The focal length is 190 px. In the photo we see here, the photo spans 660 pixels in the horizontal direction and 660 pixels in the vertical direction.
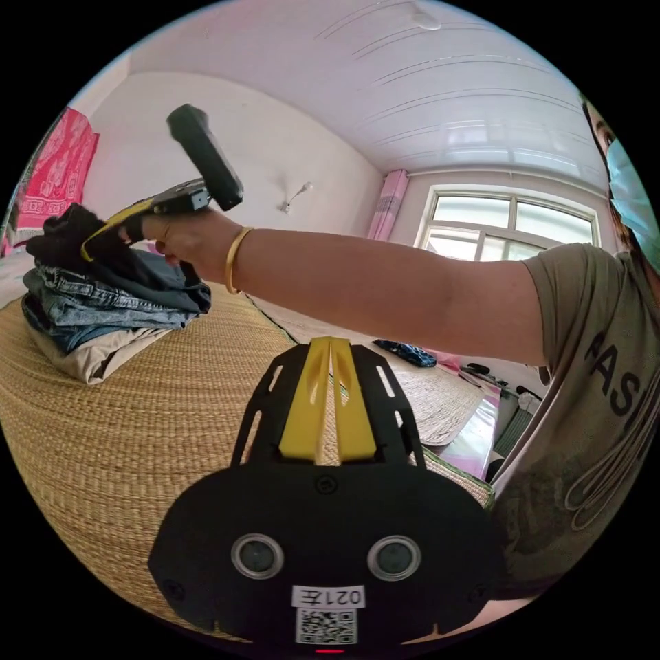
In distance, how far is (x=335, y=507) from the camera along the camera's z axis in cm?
4.0

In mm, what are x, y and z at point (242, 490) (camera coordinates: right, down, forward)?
(-26, 45, 42)

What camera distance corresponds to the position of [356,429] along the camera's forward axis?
0.069 m

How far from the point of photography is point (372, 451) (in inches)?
2.42

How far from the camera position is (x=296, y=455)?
0.199 feet

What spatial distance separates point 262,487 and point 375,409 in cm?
5.2

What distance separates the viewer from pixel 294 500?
42 mm

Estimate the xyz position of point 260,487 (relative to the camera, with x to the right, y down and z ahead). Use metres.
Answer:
(-0.021, 0.044, 0.044)

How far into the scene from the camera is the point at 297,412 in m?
0.075

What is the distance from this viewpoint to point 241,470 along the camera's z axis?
0.156 ft

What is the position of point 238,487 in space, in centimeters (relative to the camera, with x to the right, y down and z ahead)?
(-2.8, 4.5, 4.3)

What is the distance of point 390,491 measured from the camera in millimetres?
44

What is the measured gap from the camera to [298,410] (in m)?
0.076
